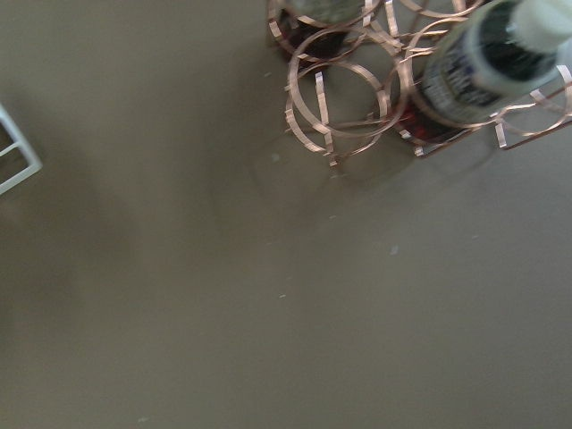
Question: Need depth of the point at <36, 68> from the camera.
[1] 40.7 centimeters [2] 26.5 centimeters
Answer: 1

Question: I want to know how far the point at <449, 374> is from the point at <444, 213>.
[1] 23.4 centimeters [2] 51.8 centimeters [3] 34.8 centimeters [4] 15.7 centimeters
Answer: 4

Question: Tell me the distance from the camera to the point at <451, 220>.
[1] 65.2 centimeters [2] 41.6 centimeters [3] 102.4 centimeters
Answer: 2

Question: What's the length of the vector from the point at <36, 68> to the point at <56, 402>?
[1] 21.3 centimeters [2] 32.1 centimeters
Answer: 2

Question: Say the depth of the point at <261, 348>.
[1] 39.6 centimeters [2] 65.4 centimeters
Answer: 1

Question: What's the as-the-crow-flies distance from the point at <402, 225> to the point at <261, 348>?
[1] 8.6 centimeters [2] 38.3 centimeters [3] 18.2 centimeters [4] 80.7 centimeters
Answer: 3

